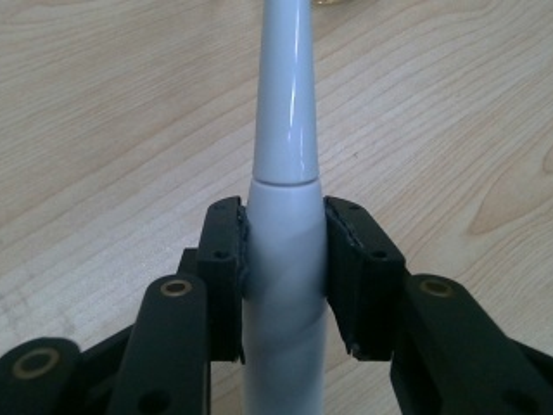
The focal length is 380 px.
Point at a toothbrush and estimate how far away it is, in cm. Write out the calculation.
Pixel: (286, 211)
Edges: (247, 207), (322, 207)
Size in pixels = 322 − 247 = 75 px
Real size ≈ 1.8 cm
Depth = focal length × real size / size in pixels = 380 × 1.8 / 75 = 9.1 cm
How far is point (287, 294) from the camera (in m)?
0.09
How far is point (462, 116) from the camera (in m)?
0.20
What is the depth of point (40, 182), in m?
0.19
